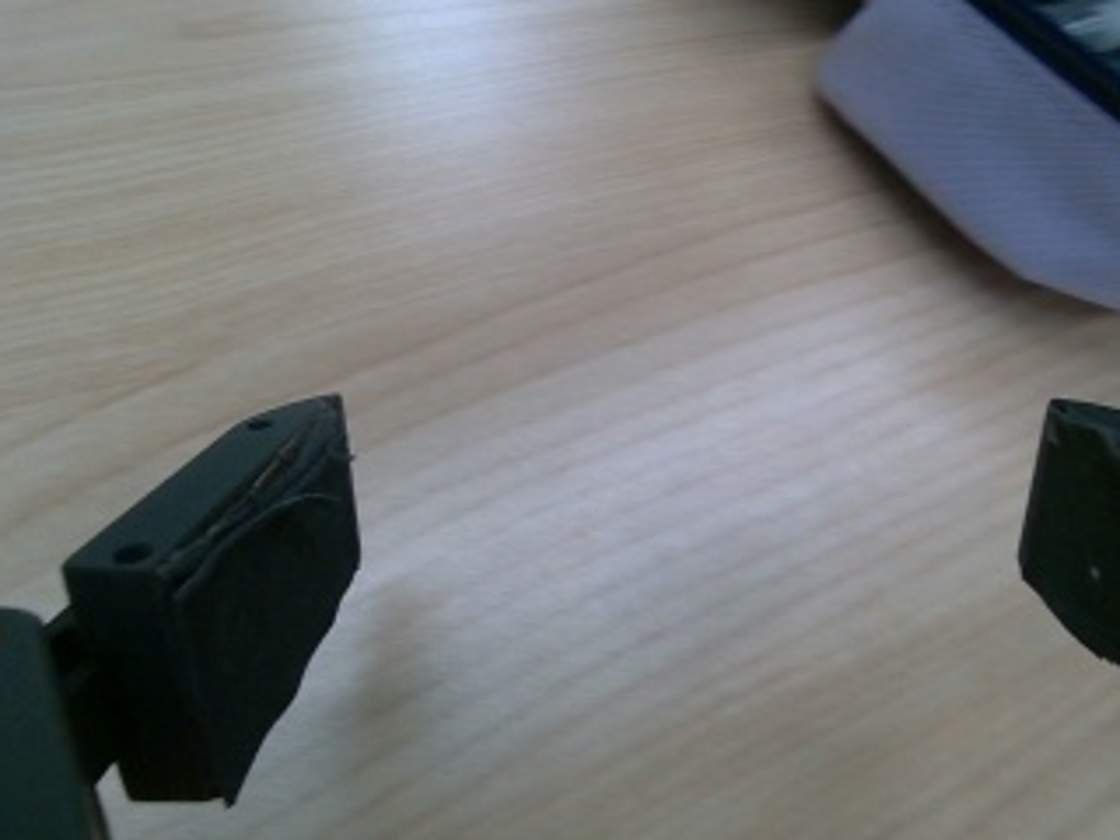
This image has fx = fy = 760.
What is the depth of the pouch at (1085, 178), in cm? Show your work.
Real size ≈ 4.1 cm
Endpoints: (1065, 291), (1108, 54)
Size in pixels = sqrt((1108 - 1065)^2 + (291 - 54)^2) = 241 px
Depth = focal length * real size / size in pixels = 760 * 4.1 / 241 = 12.9 cm
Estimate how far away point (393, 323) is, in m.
0.143
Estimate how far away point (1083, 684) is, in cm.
12.4
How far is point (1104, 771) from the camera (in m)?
0.117
